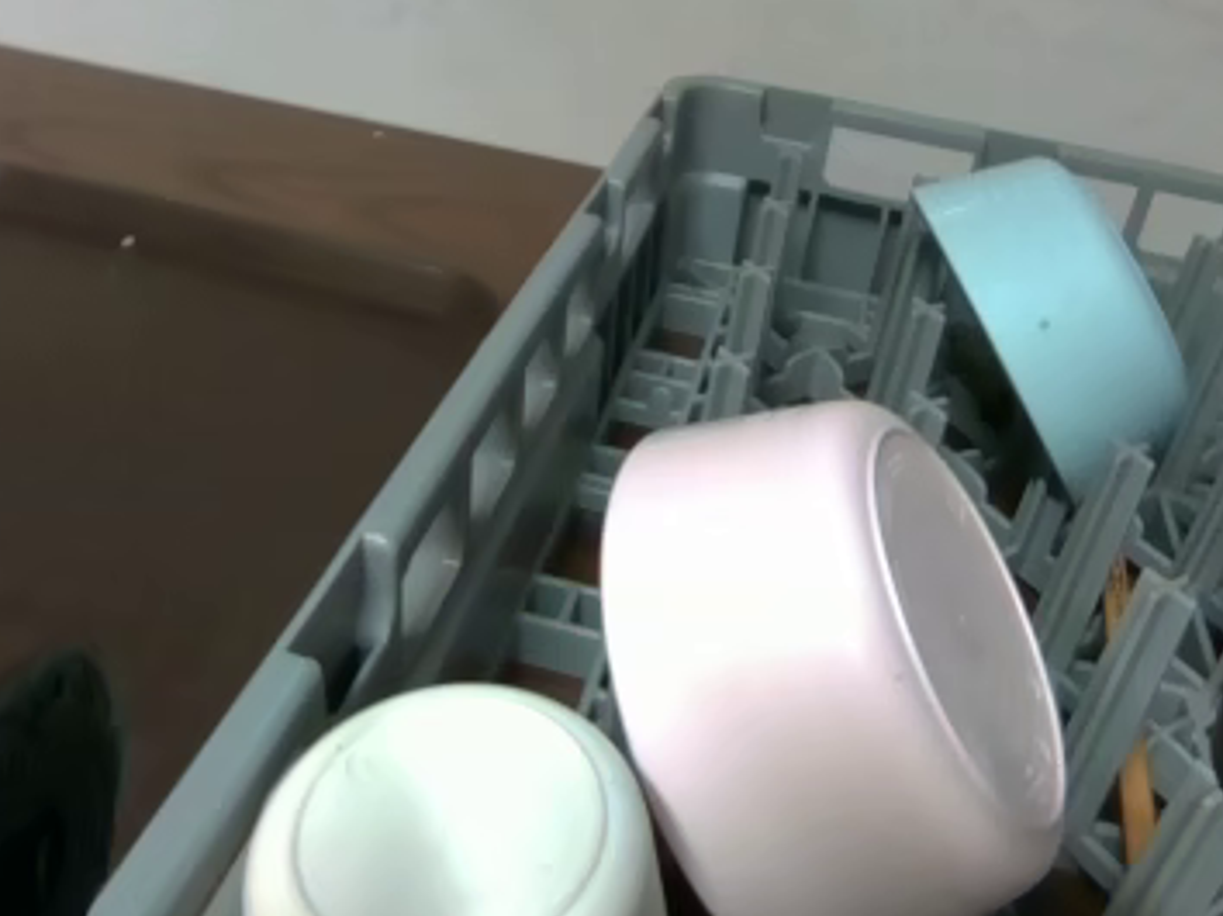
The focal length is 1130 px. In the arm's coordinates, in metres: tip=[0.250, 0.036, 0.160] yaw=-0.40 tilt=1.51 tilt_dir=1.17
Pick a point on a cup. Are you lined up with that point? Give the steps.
Cup: pixel (437, 827)
Spot straight below the gripper: below the picture
Offset right in the picture ≈ -0.025 m
Offset up in the picture ≈ 0.041 m
Picture right, in the arm's axes = (cos(yaw), sin(yaw)) = (cos(-0.40), sin(-0.40)) = (0.921, -0.389)
Picture up, in the arm's axes = (-sin(yaw), cos(yaw)) = (0.389, 0.921)
Move = offset right × picture right + offset up × picture up = -0.025 × (0.921, -0.389) + 0.041 × (0.389, 0.921) = (-0.007, 0.047) m
Goal = tip + move = (0.250, 0.036) + (-0.007, 0.047) = (0.243, 0.083) m
Distance to move = √((-0.007)² + 0.047²) = 0.048 m
Lined up (within 0.02 m)? 0.048 ≥ 0.02, so no
